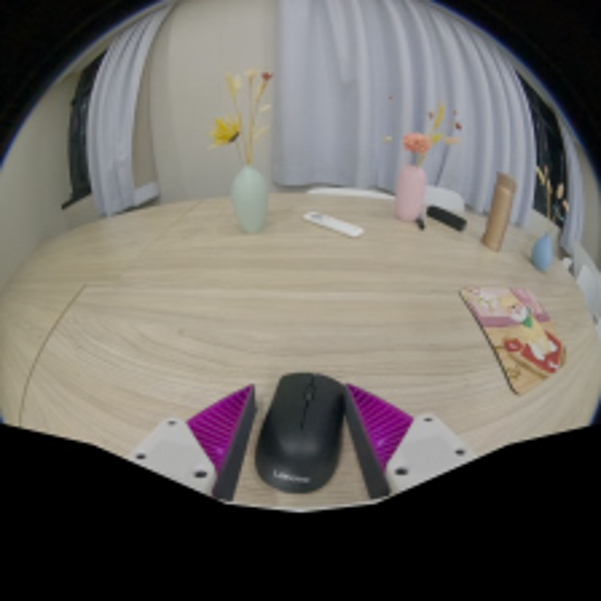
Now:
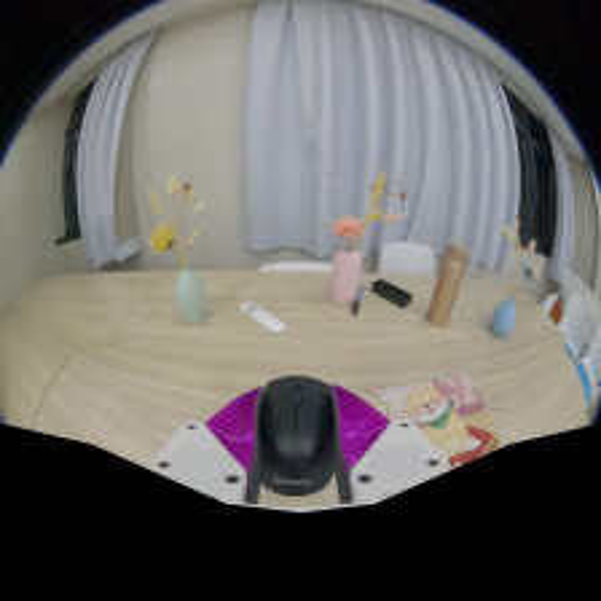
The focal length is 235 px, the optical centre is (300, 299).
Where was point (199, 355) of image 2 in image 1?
[270, 258]
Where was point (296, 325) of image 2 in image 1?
[371, 232]
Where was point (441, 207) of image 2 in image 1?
[468, 158]
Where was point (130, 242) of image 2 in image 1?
[148, 186]
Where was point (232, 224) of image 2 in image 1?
[263, 160]
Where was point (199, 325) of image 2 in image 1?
[260, 233]
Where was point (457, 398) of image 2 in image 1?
[531, 306]
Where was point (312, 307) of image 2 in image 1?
[379, 220]
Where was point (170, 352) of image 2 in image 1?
[229, 259]
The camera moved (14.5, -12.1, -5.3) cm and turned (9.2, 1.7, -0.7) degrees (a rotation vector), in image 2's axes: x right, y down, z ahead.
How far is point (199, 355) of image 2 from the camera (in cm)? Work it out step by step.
Match in image 1: (270, 258)
Lens distortion: too large to triangulate
Estimated depth ~ 43.8 cm
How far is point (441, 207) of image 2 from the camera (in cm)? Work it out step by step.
Match in image 1: (468, 158)
Lens distortion: too large to triangulate
Estimated depth ~ 102.4 cm
